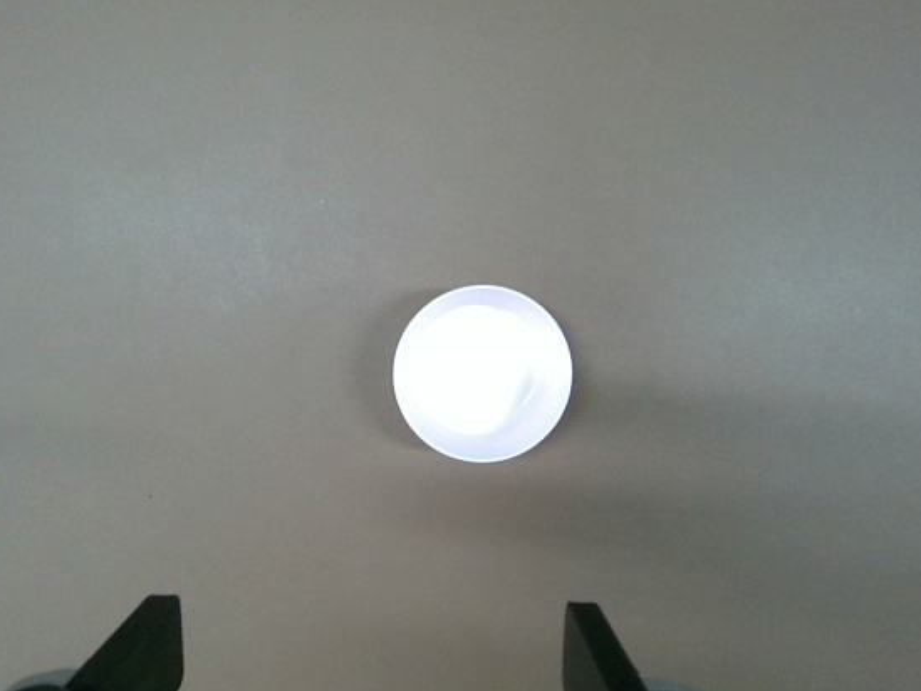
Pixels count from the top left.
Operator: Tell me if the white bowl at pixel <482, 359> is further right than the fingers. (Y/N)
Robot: Y
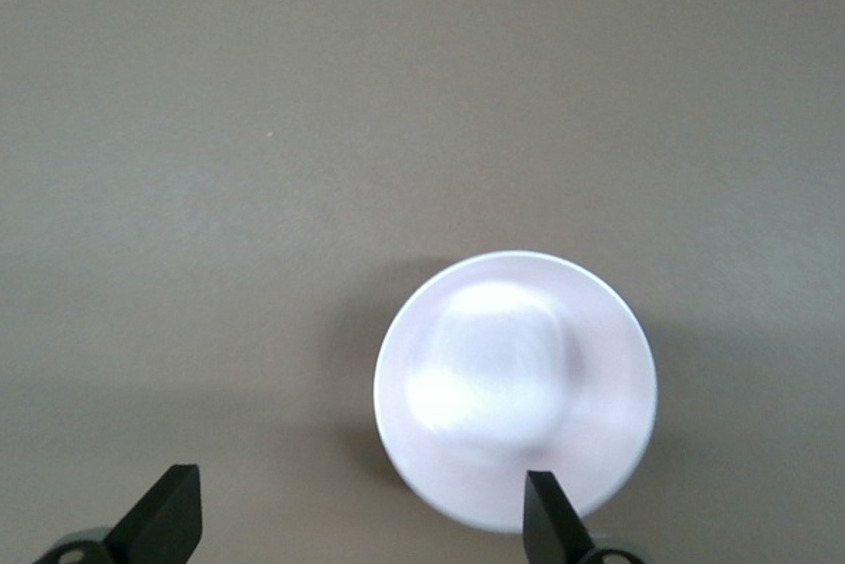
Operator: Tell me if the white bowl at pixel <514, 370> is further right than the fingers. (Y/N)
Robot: Y
